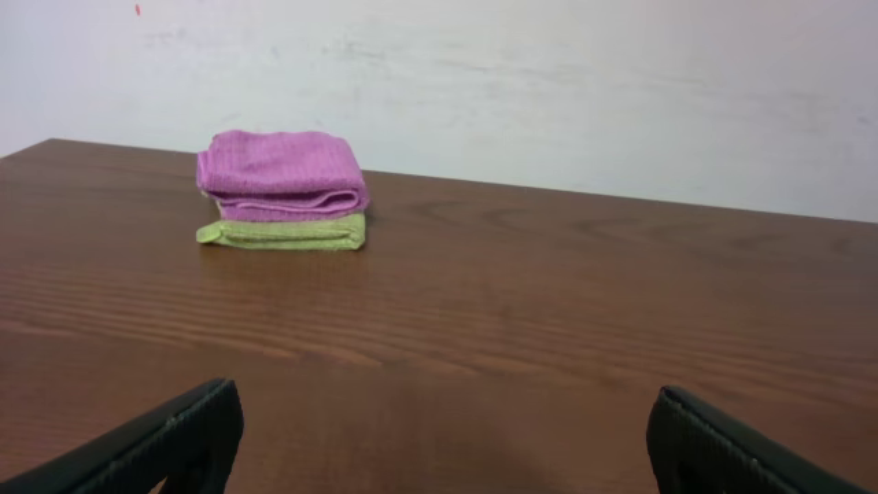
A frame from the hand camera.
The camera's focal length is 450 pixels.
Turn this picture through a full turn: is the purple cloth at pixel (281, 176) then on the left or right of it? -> Left
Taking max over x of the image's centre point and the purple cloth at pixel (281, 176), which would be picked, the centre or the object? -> The centre
